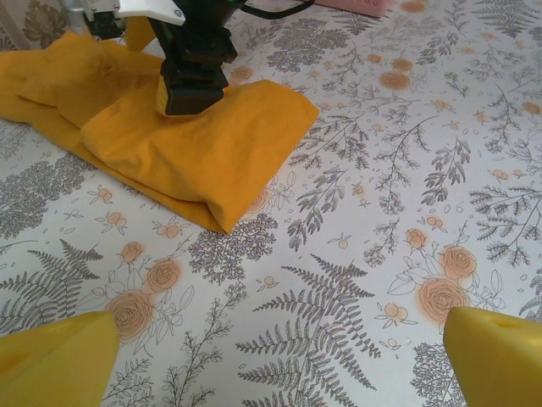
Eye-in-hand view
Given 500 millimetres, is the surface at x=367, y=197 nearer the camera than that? yes
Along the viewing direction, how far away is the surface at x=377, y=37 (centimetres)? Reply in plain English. In this image, the depth of the surface at x=377, y=37 is roughly 49.1 centimetres.
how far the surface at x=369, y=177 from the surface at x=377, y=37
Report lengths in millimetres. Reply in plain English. The straight-line distance between the surface at x=369, y=177 and the surface at x=377, y=37 is 278 millimetres.
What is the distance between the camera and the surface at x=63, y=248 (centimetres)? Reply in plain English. Relative to the camera, the surface at x=63, y=248 sits at a depth of 29.7 centimetres.
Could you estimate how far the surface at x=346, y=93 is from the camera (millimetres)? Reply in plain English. The camera is separated from the surface at x=346, y=93 by 415 millimetres.
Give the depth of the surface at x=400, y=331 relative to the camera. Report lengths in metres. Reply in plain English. The z-distance from the camera to the surface at x=400, y=331 is 0.248 metres.
